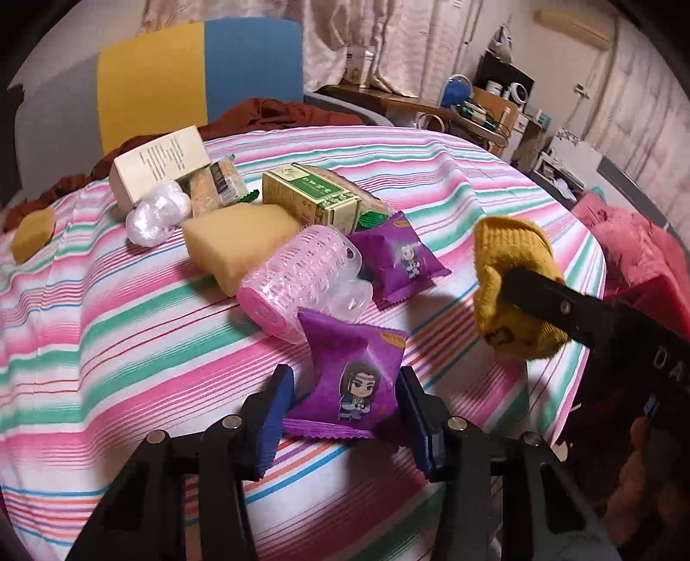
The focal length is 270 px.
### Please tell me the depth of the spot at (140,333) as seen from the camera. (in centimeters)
It's roughly 12.5cm from the lens.

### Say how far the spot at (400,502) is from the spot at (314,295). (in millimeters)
Looks like 110mm.

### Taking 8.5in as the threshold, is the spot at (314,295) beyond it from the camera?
no

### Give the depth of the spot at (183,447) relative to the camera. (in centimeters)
About 6.3cm.

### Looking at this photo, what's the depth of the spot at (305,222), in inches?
Somewhere near 6.4in.

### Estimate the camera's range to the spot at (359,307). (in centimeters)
About 14.5cm from the camera.

